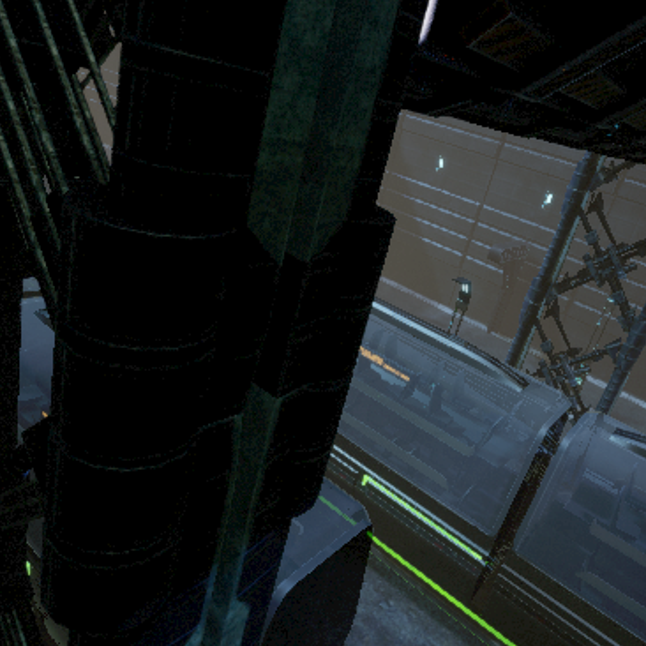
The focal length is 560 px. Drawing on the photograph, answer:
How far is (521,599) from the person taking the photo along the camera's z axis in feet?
38.1

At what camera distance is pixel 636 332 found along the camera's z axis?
12.8m

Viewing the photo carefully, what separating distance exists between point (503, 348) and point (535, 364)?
1.70 meters

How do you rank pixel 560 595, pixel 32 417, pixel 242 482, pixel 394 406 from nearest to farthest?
pixel 242 482
pixel 32 417
pixel 560 595
pixel 394 406

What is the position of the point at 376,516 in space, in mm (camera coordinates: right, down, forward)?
(1362, 4696, 13855)

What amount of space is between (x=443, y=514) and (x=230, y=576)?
1111cm

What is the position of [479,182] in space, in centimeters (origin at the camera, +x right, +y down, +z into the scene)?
(819, -730, 2865)

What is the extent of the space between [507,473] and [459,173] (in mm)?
19305

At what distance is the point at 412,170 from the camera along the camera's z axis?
31008mm

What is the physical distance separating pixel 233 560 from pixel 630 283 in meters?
26.8

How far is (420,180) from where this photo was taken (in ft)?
102

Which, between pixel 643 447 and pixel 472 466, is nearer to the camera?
pixel 643 447

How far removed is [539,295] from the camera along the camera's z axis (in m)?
14.2

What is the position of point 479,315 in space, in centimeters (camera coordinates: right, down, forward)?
(852, -44, 3000)

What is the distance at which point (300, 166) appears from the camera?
1.55 meters

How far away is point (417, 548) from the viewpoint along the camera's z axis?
43.4 feet

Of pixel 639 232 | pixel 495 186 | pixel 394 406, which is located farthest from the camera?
pixel 495 186

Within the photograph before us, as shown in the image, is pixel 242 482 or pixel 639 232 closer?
pixel 242 482

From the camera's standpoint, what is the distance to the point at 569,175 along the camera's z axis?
2555 centimetres

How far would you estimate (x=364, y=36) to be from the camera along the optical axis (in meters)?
1.52

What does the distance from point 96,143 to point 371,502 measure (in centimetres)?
1315

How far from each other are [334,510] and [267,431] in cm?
1480

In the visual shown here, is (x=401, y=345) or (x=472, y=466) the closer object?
(x=472, y=466)
